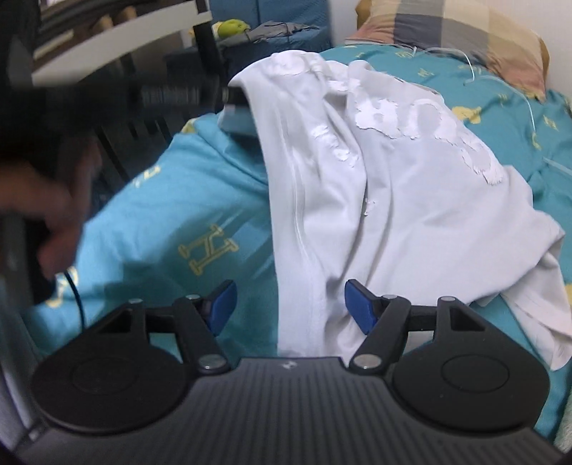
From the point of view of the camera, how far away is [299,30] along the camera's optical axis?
0.91 metres

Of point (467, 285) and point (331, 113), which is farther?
point (331, 113)

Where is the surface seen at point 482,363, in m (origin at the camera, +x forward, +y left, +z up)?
(0.045, -0.047, -0.035)

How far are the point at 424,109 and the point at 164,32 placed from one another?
0.72 metres

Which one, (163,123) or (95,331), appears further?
(163,123)

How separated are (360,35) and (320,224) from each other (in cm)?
93.5

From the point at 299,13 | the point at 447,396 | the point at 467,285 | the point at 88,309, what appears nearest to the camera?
the point at 447,396

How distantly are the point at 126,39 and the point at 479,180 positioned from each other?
2.531 feet

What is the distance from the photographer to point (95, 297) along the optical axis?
0.749 ft

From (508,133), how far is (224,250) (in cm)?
48.8

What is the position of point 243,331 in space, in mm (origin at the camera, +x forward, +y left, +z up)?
(183, 35, -80)

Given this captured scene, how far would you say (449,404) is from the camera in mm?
37

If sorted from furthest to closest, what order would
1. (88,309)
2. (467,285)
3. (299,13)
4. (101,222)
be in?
(299,13)
(101,222)
(88,309)
(467,285)

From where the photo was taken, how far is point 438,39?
0.62 meters

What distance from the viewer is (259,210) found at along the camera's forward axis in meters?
0.26

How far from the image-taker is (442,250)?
159mm

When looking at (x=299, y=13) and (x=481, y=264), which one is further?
(x=299, y=13)

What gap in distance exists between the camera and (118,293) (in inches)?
8.99

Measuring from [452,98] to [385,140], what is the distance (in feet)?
1.16

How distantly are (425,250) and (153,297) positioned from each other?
235 mm

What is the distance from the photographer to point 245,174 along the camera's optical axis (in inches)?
11.56

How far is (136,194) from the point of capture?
0.33m

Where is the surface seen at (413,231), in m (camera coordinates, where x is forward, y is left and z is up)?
(0.175, -0.088, -0.006)
